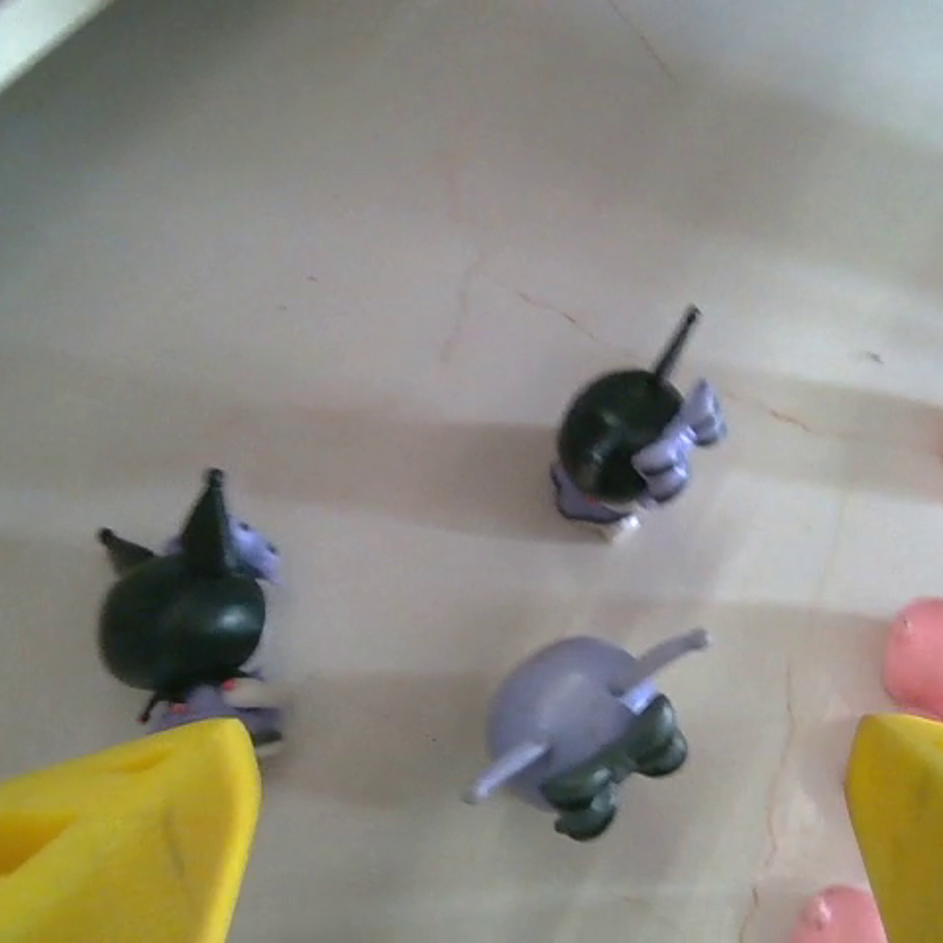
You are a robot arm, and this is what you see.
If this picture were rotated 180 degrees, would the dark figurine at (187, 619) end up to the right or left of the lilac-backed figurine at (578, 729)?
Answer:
right
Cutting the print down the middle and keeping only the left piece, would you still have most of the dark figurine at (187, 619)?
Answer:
yes
